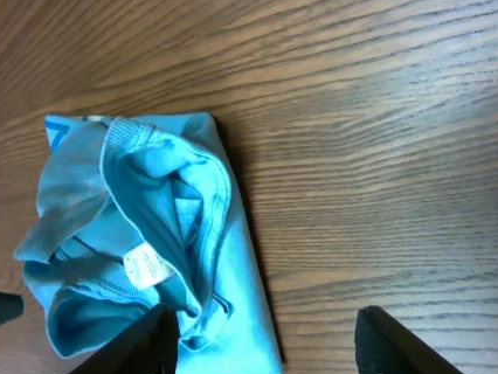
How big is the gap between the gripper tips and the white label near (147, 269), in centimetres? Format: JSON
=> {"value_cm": 16.5}
